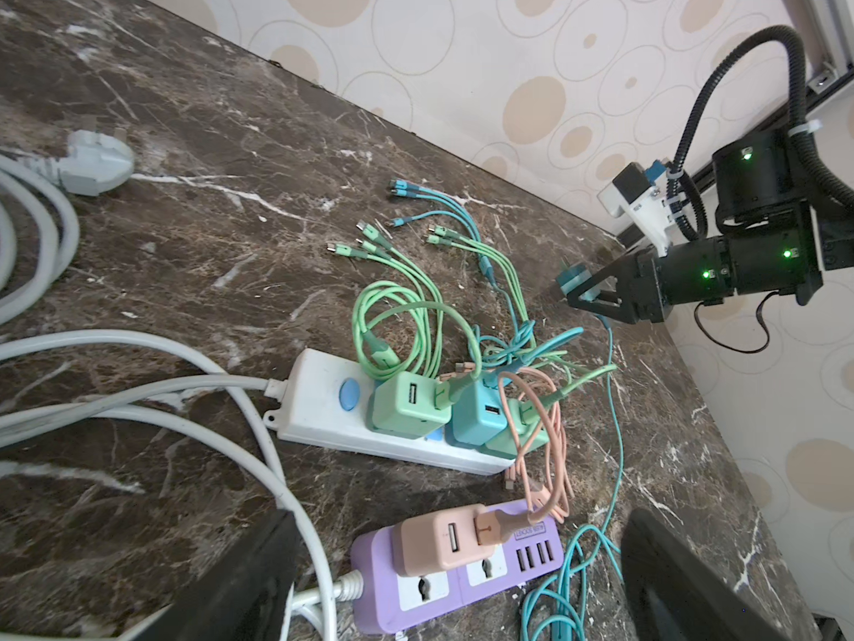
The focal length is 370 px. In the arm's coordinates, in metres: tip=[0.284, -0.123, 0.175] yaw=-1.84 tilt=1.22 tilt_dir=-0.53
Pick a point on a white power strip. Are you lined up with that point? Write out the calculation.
White power strip: pixel (314, 419)
Where the gripper would land if lowered vertically: (280, 592)
Error right in the picture: about -0.009 m, ignoring height (the point only appears right of the landing spot because of the viewpoint)
Error up in the picture: about 0.079 m
Picture right, in the arm's axes = (cos(yaw), sin(yaw)) = (cos(-1.84), sin(-1.84)) = (-0.266, -0.964)
Picture up, in the arm's axes = (-sin(yaw), cos(yaw)) = (0.964, -0.266)
Move = error right * picture right + error up * picture up = -0.009 * (-0.266, -0.964) + 0.079 * (0.964, -0.266) = (0.079, -0.012) m
New position = tip + move = (0.284, -0.123) + (0.079, -0.012) = (0.363, -0.135) m
Distance to move = sqrt(0.079^2 + (-0.012)^2) = 0.080 m
Lined up (within 0.02 m)? 0.080 >= 0.02, so no
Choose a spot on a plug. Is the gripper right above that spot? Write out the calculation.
Plug: pixel (435, 540)
Where the gripper would land if lowered vertically: (280, 592)
Error right in the picture: about 0.052 m
Error up in the picture: about 0.017 m
Picture right, in the arm's axes = (cos(yaw), sin(yaw)) = (cos(-1.84), sin(-1.84)) = (-0.266, -0.964)
Picture up, in the arm's axes = (-sin(yaw), cos(yaw)) = (0.964, -0.266)
Move = error right * picture right + error up * picture up = 0.052 * (-0.266, -0.964) + 0.017 * (0.964, -0.266) = (0.003, -0.055) m
New position = tip + move = (0.284, -0.123) + (0.003, -0.055) = (0.287, -0.178) m
Distance to move = sqrt(0.003^2 + (-0.055)^2) = 0.055 m
Lined up (within 0.02 m)? 0.055 >= 0.02, so no
